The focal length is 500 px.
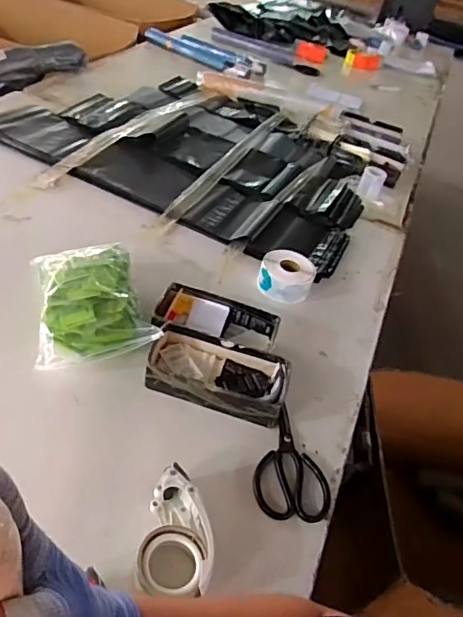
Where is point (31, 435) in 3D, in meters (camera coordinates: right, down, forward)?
(-0.285, 0.181, 0.698)

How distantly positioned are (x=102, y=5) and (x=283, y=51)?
983 mm

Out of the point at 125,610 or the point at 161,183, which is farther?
the point at 161,183

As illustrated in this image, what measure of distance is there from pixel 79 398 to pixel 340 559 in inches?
30.85

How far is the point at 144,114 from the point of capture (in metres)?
1.424

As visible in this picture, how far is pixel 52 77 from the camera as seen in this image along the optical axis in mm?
1588

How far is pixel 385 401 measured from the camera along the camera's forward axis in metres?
1.629

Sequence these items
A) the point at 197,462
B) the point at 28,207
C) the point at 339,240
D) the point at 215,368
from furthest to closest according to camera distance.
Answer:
the point at 339,240
the point at 28,207
the point at 215,368
the point at 197,462

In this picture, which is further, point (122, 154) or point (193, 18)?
point (193, 18)

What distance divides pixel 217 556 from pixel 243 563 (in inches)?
1.34

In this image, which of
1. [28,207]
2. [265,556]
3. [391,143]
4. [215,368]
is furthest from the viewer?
[391,143]

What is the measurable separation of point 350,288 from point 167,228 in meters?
0.413

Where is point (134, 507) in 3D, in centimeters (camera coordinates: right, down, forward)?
(-12.7, 26.2, 64.8)

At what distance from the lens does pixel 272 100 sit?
1.751 m

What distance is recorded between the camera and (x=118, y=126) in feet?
4.505

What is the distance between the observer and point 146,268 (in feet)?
3.291

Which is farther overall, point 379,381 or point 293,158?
point 379,381

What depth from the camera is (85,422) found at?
2.381 ft

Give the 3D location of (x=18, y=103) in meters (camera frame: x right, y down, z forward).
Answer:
(-0.583, -0.559, 1.376)

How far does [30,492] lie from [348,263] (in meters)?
0.795

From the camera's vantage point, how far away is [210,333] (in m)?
0.865

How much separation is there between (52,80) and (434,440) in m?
1.622

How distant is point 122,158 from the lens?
1263 mm
